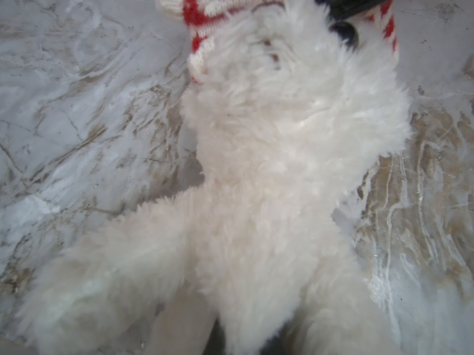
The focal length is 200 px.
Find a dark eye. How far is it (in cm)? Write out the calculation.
Pixel: (345, 30)
Opposite edges: (335, 22), (358, 43)
Span in pixels = √((358 - 335)² + (43 - 22)²) = 31 px
Real span ≈ 1.3 cm
Distance from the camera = focal length × real span / span in pixels = 200 × 1.3 / 31 = 8.4 cm
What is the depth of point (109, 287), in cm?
8.1
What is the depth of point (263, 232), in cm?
7.4
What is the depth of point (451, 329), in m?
0.141
